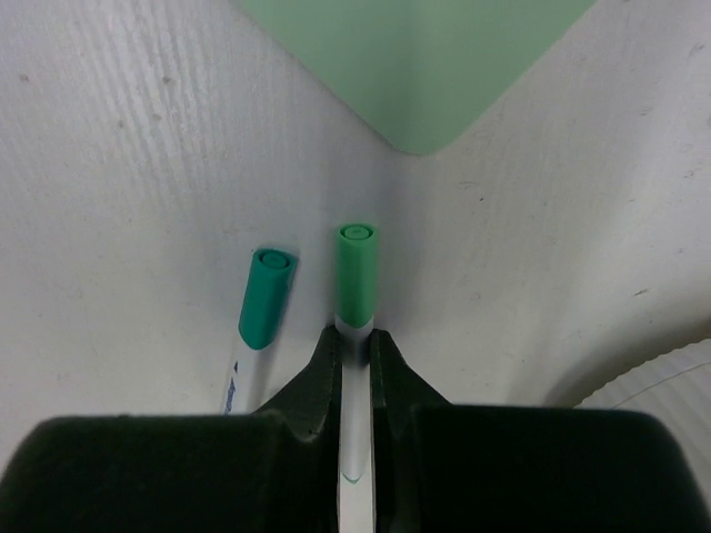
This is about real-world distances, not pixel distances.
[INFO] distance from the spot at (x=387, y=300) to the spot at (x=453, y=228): 32 millimeters
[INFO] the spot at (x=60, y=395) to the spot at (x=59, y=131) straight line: 101 millimeters
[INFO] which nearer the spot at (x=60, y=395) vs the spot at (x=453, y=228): the spot at (x=453, y=228)
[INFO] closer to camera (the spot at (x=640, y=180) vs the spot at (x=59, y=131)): the spot at (x=59, y=131)
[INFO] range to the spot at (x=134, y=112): 102 millimeters
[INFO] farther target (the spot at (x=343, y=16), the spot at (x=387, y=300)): the spot at (x=387, y=300)
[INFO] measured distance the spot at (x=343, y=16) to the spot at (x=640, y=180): 95 millimeters
